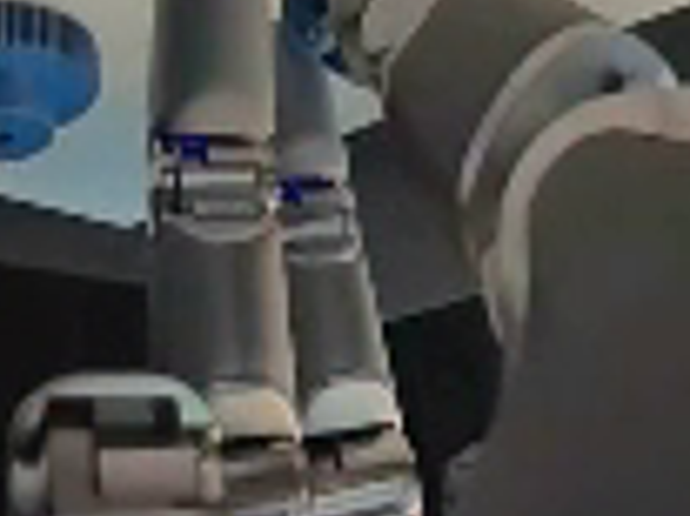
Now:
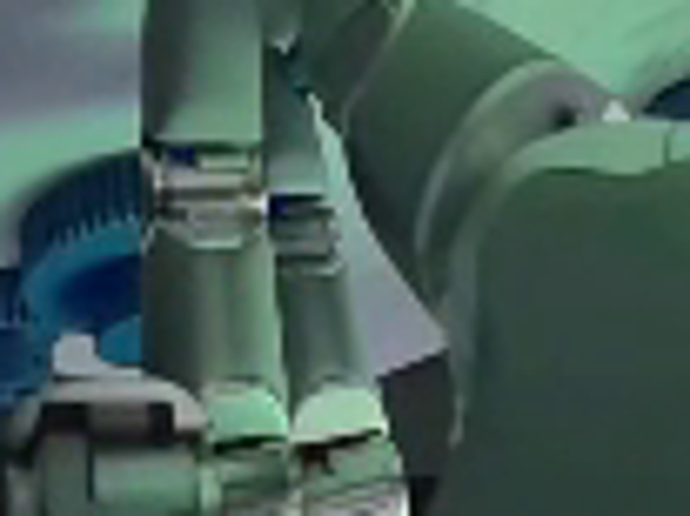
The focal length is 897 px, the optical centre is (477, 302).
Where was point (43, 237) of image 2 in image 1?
out of view
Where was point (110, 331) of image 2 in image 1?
out of view
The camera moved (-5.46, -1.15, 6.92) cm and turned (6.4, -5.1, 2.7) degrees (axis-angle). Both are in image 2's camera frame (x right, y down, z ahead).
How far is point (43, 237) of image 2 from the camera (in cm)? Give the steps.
Match in image 1: out of view, so can't triangulate
Estimated depth ≈ 15.7 cm
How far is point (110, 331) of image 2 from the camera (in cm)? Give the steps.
Match in image 1: out of view, so can't triangulate
Estimated depth ≈ 16.8 cm
